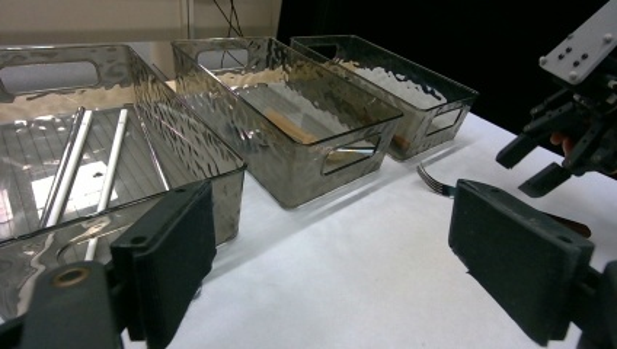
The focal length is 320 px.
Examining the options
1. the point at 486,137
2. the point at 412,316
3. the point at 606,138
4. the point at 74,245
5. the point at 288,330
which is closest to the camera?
the point at 74,245

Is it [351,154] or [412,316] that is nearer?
[412,316]

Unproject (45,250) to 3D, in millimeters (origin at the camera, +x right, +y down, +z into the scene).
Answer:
(-134, 39, 160)

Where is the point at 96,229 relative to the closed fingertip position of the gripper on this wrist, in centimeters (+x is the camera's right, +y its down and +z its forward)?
(-12.6, 2.2, 5.9)

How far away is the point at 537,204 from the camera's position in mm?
391

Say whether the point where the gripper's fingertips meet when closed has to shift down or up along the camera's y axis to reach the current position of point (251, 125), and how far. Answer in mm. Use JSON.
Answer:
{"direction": "up", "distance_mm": 55}

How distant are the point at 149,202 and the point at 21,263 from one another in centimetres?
6.3

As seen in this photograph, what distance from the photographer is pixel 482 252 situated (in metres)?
0.083

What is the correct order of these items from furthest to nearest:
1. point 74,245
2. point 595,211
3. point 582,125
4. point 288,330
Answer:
point 595,211 > point 582,125 > point 288,330 > point 74,245

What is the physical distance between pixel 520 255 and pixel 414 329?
0.624ft

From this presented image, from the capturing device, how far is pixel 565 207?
1.300ft

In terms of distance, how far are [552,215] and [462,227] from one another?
1.253 feet

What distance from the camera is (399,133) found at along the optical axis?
15.60 inches

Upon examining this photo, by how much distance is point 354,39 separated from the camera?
0.590 m

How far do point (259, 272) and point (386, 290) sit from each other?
10.3 cm

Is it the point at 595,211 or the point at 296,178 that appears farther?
the point at 595,211

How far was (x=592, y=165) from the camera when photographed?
0.916 ft

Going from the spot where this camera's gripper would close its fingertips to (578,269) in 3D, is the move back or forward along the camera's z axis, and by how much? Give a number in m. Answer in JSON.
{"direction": "back", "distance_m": 0.051}

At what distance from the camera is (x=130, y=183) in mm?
292

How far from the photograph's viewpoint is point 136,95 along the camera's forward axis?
1.253ft

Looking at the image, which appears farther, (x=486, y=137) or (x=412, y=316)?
(x=486, y=137)

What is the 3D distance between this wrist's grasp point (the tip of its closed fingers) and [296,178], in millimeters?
168

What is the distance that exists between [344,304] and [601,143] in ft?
0.876

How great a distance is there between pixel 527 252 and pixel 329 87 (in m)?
0.372

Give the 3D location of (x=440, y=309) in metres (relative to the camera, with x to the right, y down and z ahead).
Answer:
(0.105, 0.107, 0.251)

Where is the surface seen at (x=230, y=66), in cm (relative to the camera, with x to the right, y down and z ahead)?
(-11.6, -16.2, 46.9)

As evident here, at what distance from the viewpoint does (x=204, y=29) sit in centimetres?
121.4
